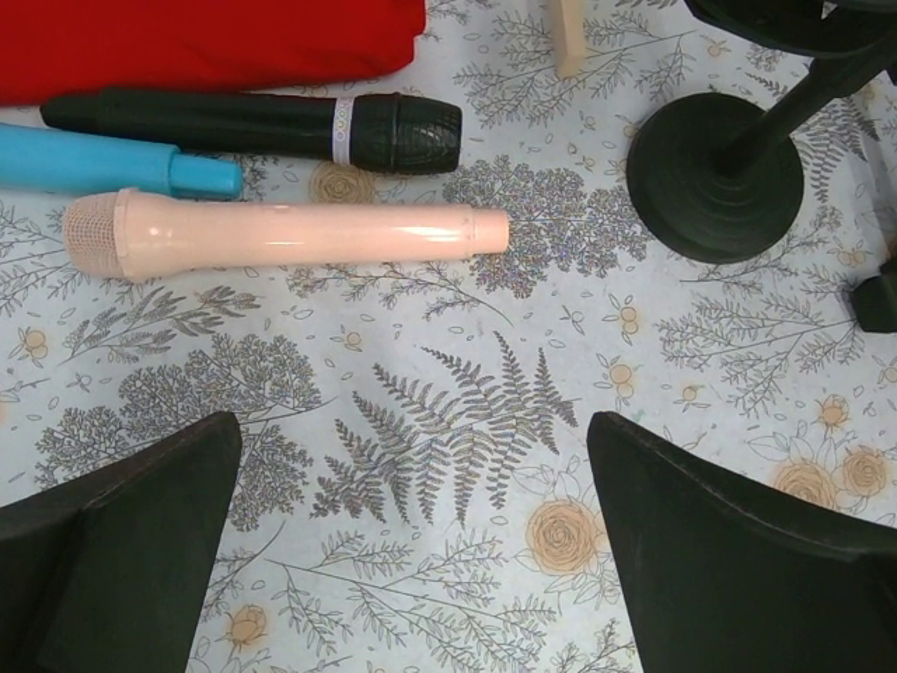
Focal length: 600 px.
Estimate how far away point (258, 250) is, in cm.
31.8
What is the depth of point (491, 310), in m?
0.352
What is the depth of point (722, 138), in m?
0.362
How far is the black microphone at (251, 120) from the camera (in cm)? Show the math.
Real size ≈ 23.0 cm
Opposite edges: (44, 104), (460, 138)
Apparent size = sqrt((460 - 44)^2 + (138 - 104)^2) = 417 px
Distance = focal length * real size / apparent size = 600 * 23.0 / 417 = 33.1 cm
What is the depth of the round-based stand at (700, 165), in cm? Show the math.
Real size ≈ 10.6 cm
Opposite edges: (655, 115), (773, 244)
Apparent size = sqrt((773 - 655)^2 + (244 - 115)^2) = 175 px
Distance = focal length * real size / apparent size = 600 * 10.6 / 175 = 36.3 cm
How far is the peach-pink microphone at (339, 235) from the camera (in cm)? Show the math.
Real size ≈ 22.9 cm
Opposite edges: (63, 235), (508, 235)
Apparent size = 508 - 63 = 445 px
Distance = focal length * real size / apparent size = 600 * 22.9 / 445 = 30.9 cm
